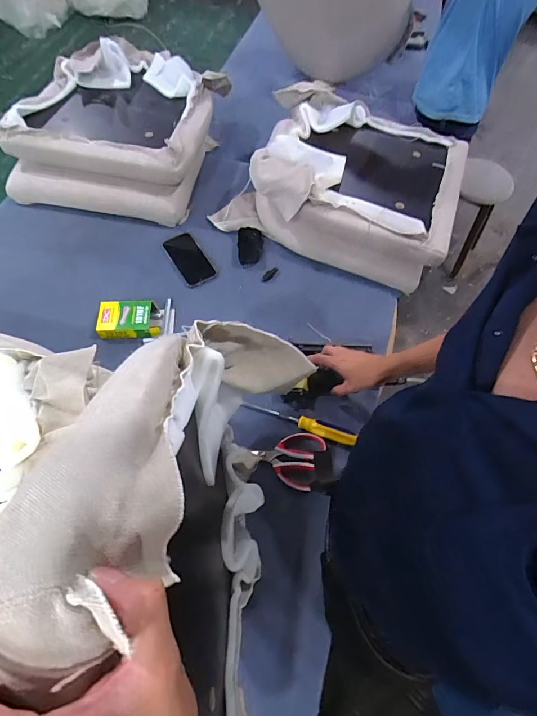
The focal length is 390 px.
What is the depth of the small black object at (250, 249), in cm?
95.5
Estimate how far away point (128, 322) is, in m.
0.819
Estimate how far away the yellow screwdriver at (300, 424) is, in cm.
74.2
